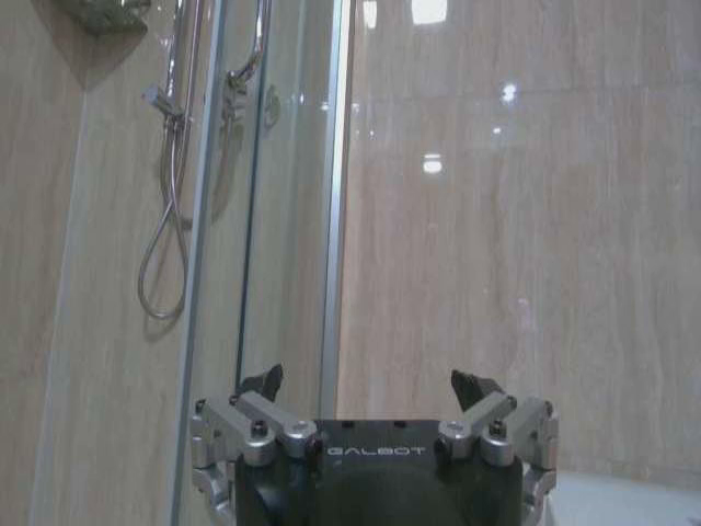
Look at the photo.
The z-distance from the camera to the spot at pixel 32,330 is 822 millimeters.
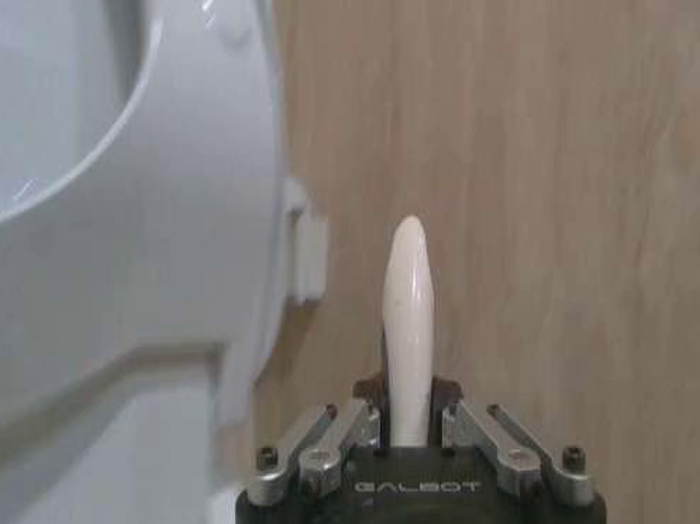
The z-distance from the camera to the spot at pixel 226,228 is 282 millimeters.
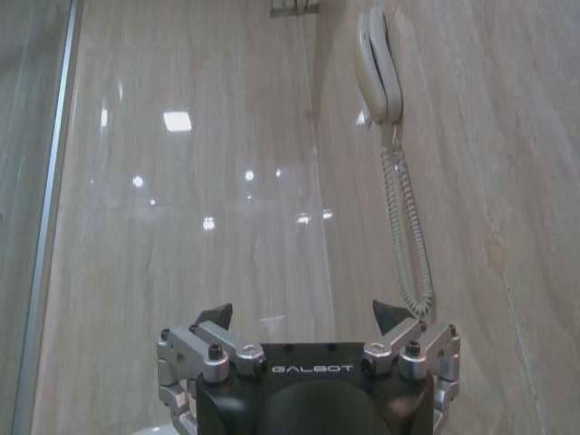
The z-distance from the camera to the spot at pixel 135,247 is 810 millimeters.
